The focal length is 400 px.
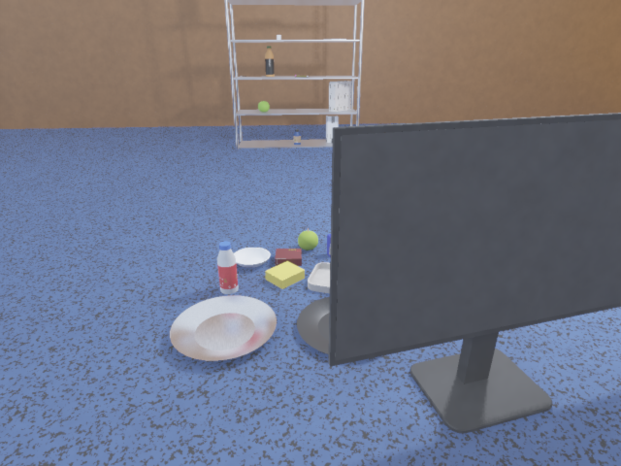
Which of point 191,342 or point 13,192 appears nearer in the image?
point 191,342

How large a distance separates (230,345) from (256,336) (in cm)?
6.1

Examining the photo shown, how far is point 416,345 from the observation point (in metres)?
0.67

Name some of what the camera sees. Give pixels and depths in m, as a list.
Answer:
- box [288, 256]: 1.223 m
- plate [222, 327]: 0.939 m
- monitor [472, 248]: 0.622 m

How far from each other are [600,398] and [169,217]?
4.762 feet

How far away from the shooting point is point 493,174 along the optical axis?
0.58 metres

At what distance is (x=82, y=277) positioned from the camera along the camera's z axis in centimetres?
116.7

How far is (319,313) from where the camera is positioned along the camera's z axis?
984 millimetres

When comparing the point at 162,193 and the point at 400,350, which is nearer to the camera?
the point at 400,350

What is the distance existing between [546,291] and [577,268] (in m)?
0.07

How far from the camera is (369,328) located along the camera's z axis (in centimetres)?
63.0

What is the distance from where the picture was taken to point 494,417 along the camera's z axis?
694 millimetres

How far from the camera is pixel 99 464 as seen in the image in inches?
24.74

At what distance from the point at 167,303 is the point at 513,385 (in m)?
0.82

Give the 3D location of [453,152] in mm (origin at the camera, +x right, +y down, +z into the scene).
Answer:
(197, -110, 545)

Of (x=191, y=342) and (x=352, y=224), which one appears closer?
(x=352, y=224)

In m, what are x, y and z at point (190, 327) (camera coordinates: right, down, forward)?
(-0.283, 0.223, 0.933)

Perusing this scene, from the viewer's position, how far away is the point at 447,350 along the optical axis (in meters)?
0.87
